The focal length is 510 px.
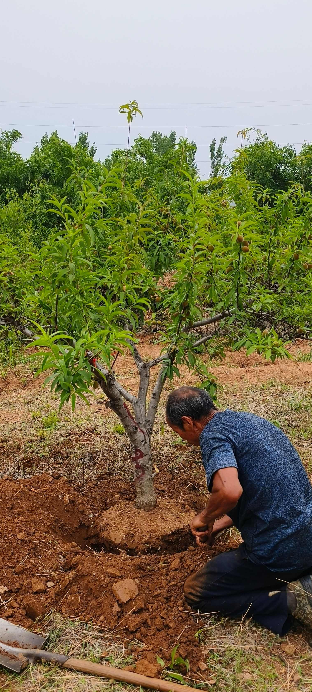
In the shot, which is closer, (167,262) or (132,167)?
(167,262)

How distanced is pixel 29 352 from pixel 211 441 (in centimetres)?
641

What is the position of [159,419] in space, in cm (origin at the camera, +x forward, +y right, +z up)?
(488, 4, -71)

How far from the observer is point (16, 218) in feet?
30.6

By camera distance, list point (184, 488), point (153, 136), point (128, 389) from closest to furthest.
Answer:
point (184, 488)
point (128, 389)
point (153, 136)

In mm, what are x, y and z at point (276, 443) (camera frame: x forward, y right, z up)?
(2365, 562, -452)

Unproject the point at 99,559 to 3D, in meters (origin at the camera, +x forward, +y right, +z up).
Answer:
(2.74, -0.31, -1.16)

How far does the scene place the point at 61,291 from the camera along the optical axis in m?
2.44

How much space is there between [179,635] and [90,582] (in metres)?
0.53

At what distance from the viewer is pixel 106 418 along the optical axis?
495cm

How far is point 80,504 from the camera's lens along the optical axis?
136 inches

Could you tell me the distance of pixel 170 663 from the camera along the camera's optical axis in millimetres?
2111

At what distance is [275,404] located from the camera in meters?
5.24

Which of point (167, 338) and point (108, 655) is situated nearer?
point (108, 655)

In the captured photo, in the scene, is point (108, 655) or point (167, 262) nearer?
point (108, 655)

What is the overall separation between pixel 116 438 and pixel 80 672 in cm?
238

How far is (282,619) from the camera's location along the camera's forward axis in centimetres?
235

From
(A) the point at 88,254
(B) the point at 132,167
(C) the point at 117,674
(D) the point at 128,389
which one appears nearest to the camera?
(C) the point at 117,674

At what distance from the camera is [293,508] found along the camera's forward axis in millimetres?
2275

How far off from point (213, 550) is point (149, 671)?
0.90m

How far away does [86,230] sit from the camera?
2.48m

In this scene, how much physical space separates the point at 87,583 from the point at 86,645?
0.33m

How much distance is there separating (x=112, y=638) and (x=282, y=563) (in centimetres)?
84
